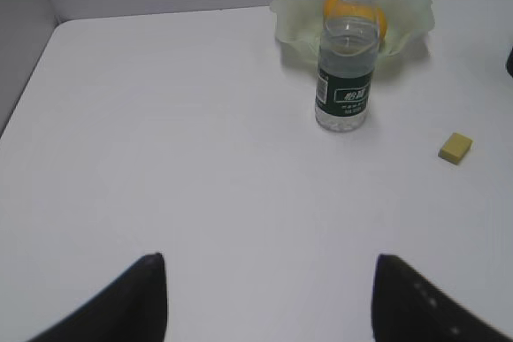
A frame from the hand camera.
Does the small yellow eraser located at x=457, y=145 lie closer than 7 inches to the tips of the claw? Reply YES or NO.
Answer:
NO
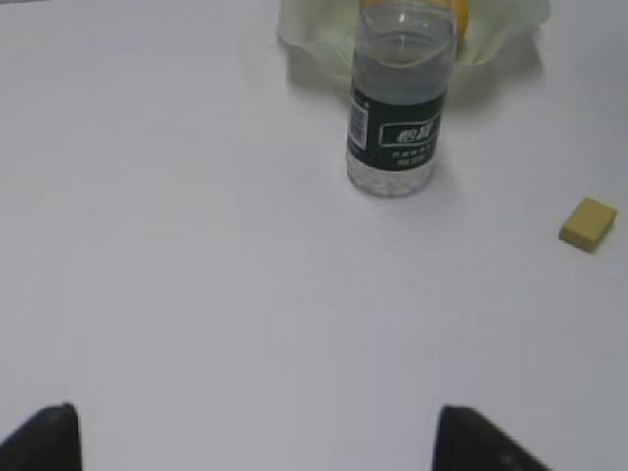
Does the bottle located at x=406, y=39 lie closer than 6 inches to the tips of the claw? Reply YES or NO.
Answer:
NO
